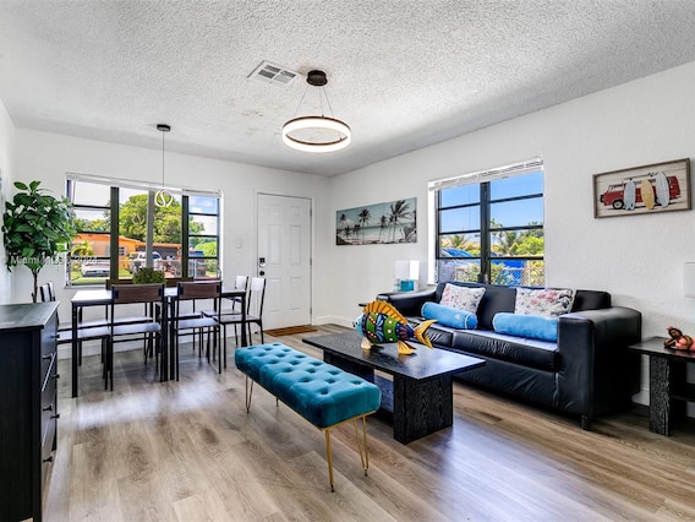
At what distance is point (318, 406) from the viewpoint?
70.4 inches

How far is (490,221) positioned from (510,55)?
186 centimetres

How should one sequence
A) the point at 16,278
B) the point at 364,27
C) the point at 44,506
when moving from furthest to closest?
the point at 16,278 → the point at 364,27 → the point at 44,506

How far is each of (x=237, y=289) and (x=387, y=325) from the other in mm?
2558

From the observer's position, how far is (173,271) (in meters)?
4.96

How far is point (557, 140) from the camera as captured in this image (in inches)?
139

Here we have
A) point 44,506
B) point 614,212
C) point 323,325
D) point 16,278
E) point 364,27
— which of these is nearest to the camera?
point 44,506

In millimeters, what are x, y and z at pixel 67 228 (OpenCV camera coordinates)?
(-2915, -337, 3740)

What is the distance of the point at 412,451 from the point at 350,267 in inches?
155

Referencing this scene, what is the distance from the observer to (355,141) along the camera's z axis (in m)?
4.49

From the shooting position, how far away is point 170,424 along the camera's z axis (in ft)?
8.17

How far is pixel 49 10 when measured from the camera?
2.09 m

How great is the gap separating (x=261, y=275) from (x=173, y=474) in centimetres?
388

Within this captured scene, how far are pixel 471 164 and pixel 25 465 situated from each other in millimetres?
4318

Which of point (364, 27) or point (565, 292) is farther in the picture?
point (565, 292)

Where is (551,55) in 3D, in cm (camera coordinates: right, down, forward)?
(143, -144, 266)

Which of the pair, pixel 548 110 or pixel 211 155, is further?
pixel 211 155

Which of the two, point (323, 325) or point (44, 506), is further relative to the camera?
point (323, 325)

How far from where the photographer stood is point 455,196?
4.52 metres

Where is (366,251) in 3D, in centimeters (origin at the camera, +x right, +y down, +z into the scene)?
(28, -14, 570)

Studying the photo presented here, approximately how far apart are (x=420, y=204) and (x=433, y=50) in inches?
94.1

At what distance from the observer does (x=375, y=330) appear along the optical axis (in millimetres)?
2635

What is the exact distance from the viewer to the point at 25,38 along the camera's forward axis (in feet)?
7.72
